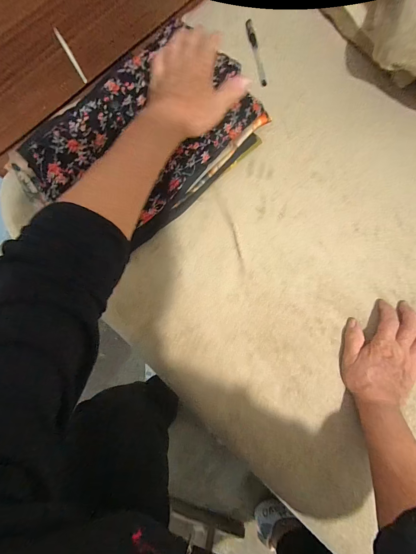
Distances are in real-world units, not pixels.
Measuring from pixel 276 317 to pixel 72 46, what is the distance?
52.9cm

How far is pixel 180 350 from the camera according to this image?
0.423 metres

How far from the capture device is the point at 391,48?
0.410 meters

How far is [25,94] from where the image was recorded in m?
0.424

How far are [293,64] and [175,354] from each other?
1.836 feet

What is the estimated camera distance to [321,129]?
0.483 meters

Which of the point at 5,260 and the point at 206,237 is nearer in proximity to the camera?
the point at 5,260

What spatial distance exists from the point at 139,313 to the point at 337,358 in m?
0.324

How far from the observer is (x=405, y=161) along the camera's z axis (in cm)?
48.2

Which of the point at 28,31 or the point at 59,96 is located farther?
the point at 59,96

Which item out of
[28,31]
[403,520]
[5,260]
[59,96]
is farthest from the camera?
[59,96]

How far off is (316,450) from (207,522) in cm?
49.8

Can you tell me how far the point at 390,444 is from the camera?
1.125 ft

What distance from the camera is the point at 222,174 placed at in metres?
0.469

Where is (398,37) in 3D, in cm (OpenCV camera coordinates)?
(27.8, -35.0, 39.7)

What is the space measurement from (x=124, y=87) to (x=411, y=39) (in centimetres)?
43.1

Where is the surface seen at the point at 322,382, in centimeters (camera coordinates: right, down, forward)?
(17.9, 16.5, 42.6)

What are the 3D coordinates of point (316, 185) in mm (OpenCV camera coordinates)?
(188, -159, 474)

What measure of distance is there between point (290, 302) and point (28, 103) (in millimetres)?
529

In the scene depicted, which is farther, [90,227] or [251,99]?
[251,99]

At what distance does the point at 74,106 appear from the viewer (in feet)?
1.447

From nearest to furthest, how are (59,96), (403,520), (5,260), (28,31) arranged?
(5,260) → (403,520) → (28,31) → (59,96)

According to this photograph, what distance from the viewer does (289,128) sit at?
0.487m
